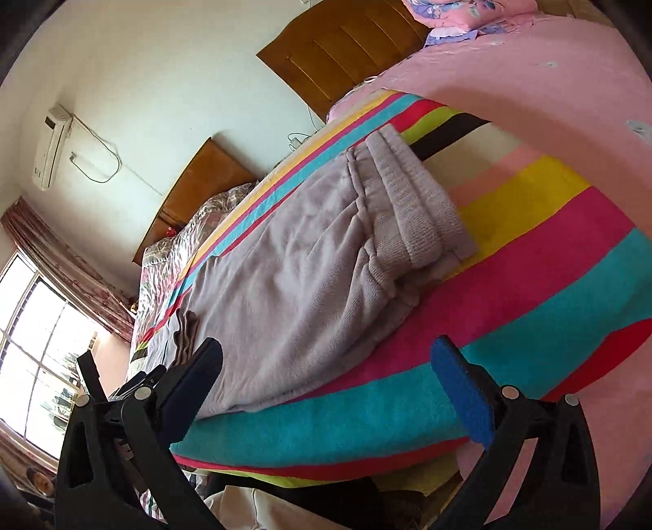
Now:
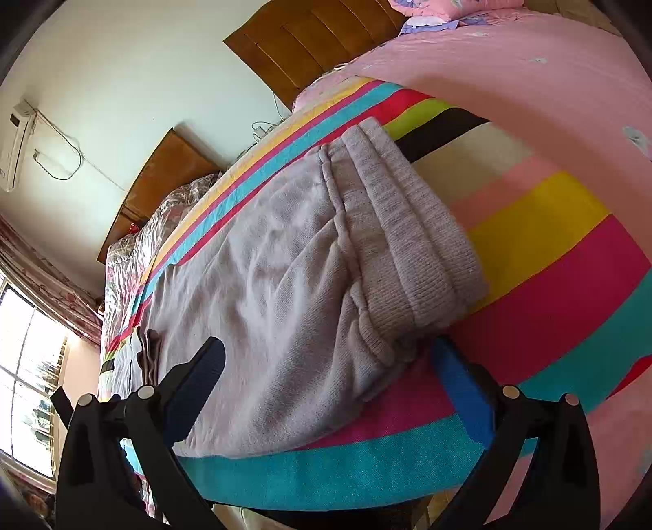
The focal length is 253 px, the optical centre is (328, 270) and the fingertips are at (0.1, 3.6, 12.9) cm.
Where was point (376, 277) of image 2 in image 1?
[384, 234]
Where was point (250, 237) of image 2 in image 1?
[288, 221]
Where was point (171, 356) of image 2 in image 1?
[209, 329]
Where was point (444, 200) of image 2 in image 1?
[439, 181]
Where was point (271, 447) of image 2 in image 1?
[292, 381]
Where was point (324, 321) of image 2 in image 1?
[344, 267]
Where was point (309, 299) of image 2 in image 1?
[334, 254]
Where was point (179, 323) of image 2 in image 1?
[219, 301]
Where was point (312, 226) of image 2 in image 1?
[339, 207]
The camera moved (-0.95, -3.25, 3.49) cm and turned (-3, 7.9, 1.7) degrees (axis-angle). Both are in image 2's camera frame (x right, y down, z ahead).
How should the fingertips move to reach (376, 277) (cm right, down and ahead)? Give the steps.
Same point in image 1: (384, 234)
Lens distortion: small
Corrected for the turn = (384, 234) rotated by (3, -7.9, -1.7) degrees = (347, 220)
Parallax in y = 220 - 277 = -57 px
Pixels from centre = 220 - 270 = -50 px
Depth = (focal length * move down - pixels from centre * move ahead) / parallax = (253 * (-3.25) - (-50) * 3.49) / (-57) = (-822.25 - (-174.5)) / (-57) = -647.75 / (-57) = 11.4 cm
Right of the camera = (x - centre x) * depth / focal length = (376 - 328) * 11.4 / 253 = 2.2 cm
Down from the camera = (y - centre y) * depth / focal length = (277 - 270) * 11.4 / 253 = 0.3 cm
Offset = (right, down, depth) - fingertips = (2.2, 0.3, 11.4) - (0.1, 3.6, 12.9) = (2.1, -3.3, -1.5) cm
Between the fingers? no
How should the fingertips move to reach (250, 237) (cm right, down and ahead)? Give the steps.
Same point in image 1: (288, 221)
Lens distortion: small
Corrected for the turn = (288, 221) rotated by (3, -7.9, -1.7) degrees = (249, 207)
Parallax in y = 207 - 237 = -30 px
Pixels from centre = 207 - 270 = -63 px
Depth = (focal length * move down - pixels from centre * move ahead) / parallax = (253 * (-3.25) - (-63) * 3.49) / (-30) = (-822.25 - (-219.87)) / (-30) = -602.38 / (-30) = 20.1 cm
Right of the camera ~ -6.4 cm
Down from the camera ~ -2.8 cm
Offset = (right, down, depth) - fingertips = (-6.4, -2.8, 20.1) - (0.1, 3.6, 12.9) = (-6.5, -6.4, 7.2) cm
Between the fingers? no
